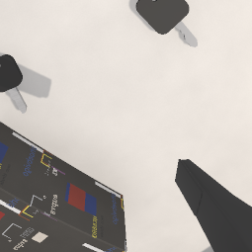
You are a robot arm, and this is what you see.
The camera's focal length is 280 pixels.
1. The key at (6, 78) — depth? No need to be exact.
17 cm.
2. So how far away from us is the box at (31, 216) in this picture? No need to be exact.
16 cm.
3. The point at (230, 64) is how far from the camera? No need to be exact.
18 cm.
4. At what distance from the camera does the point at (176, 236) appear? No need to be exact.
27 cm.
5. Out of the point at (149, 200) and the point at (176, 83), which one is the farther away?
The point at (149, 200).
